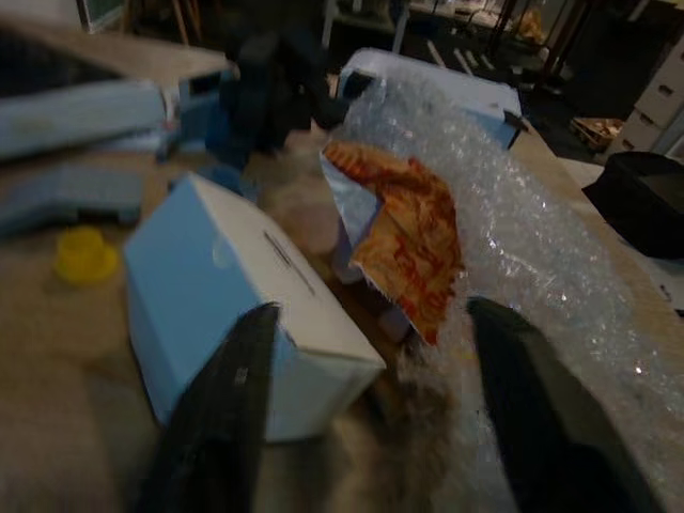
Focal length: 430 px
In this photo, of the spot at (295, 164) and the spot at (241, 376), the more distant one is the spot at (295, 164).
The camera is separated from the spot at (19, 263) by 8.9 inches.
By my estimate, the spot at (496, 385) is 3.6 inches from the camera.
A straight line from the spot at (290, 342) to the spot at (19, 263) would be 7.3 inches long.
Of the spot at (103, 161) and the spot at (298, 360), the camera is closer to the spot at (298, 360).
The camera sees the spot at (290, 342) at a depth of 5.0 inches.
Taking depth into account, the spot at (496, 385) and the spot at (103, 161) are 12.2 inches apart.
From the spot at (295, 164) to the spot at (241, 376) it is 11.2 inches.
